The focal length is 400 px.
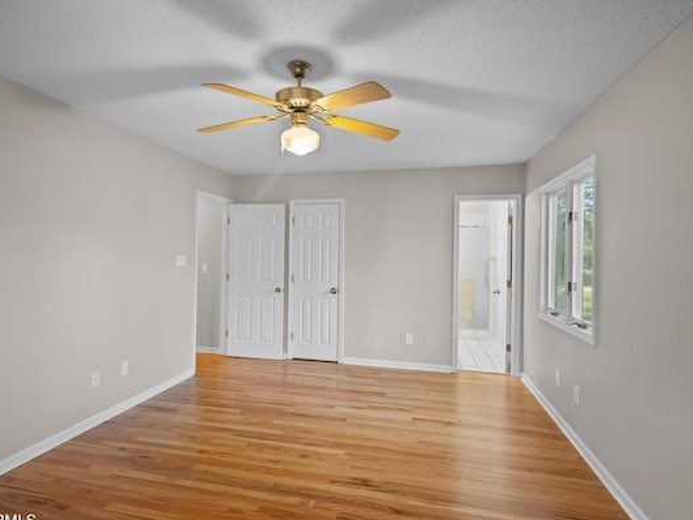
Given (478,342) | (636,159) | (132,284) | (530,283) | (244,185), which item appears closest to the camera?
(636,159)

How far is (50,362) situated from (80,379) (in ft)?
1.03

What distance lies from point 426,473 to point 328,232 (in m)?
3.09

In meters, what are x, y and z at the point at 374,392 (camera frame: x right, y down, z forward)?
(0.27, 1.29, 3.85)

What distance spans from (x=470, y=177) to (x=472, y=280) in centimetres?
307

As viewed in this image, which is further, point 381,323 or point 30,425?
point 381,323

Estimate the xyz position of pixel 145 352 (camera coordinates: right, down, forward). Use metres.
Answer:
(-1.83, 0.84, 3.55)

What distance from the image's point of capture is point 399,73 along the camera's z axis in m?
2.28

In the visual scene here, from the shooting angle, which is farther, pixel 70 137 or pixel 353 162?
pixel 353 162

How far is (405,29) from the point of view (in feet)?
6.03

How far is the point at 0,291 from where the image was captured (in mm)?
2293

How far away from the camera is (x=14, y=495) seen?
2078mm

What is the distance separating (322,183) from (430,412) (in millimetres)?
2937

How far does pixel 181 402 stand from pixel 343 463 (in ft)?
5.77

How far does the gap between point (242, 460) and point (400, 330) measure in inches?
104

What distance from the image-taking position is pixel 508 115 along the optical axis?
2.95 metres

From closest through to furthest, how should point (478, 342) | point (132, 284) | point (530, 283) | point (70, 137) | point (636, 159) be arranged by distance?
point (636, 159)
point (70, 137)
point (132, 284)
point (530, 283)
point (478, 342)

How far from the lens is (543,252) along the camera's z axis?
3.78 metres

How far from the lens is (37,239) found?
2.52m

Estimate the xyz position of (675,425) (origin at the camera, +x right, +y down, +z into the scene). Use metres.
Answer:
(1.44, 0.73, 1.77)

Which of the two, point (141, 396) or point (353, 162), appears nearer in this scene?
point (141, 396)

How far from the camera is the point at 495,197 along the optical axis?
4.56 m

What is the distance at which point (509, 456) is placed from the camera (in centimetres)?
264
